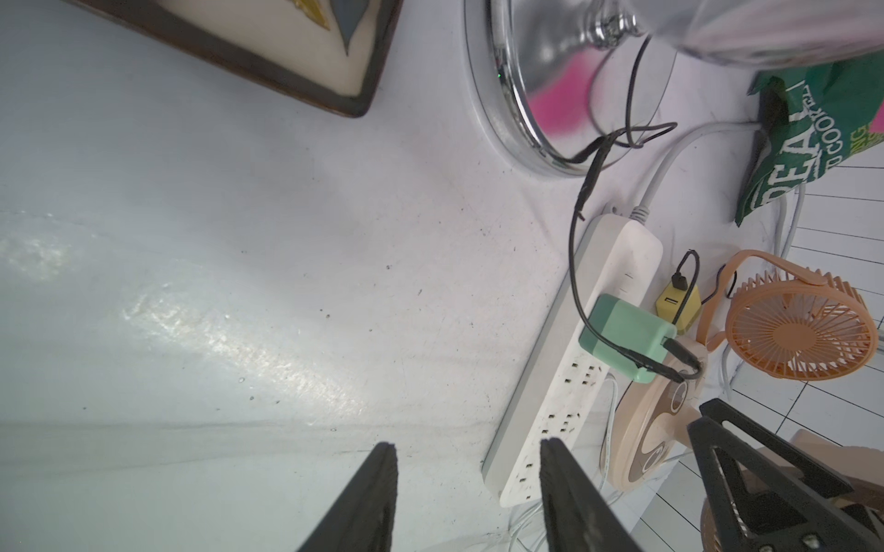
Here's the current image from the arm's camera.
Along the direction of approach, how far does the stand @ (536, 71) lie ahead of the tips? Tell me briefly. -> Around 0.109 meters forward.
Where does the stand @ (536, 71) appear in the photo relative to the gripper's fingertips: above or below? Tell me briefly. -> The stand @ (536, 71) appears above the gripper's fingertips in the photo.
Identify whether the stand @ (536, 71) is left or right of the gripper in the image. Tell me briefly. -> I'd say right.
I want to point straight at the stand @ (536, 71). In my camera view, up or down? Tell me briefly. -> Up, toward the stand @ (536, 71).
